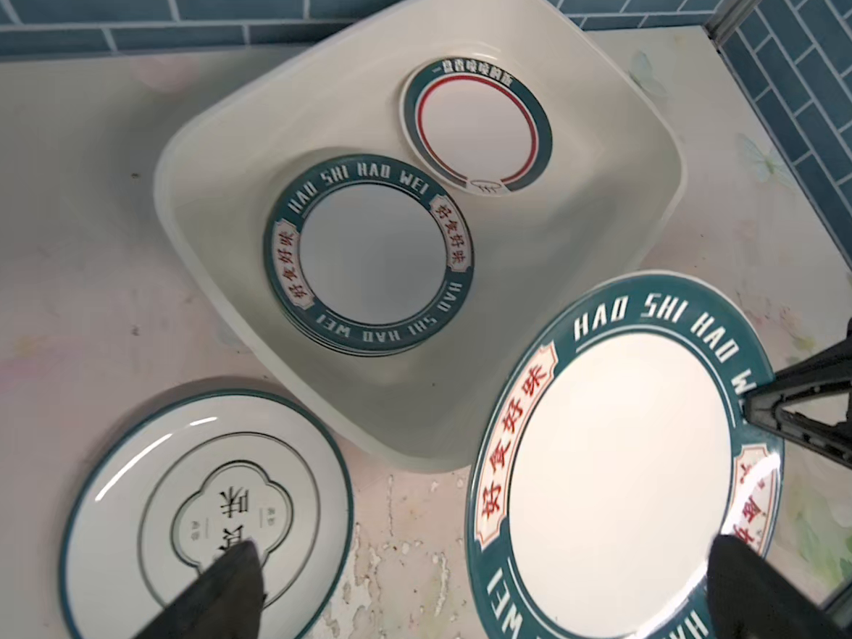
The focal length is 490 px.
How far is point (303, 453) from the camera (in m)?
0.387
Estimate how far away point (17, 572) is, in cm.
31.3
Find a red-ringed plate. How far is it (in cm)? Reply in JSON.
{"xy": [477, 134], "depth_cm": 55.7}
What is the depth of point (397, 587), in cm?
37.8
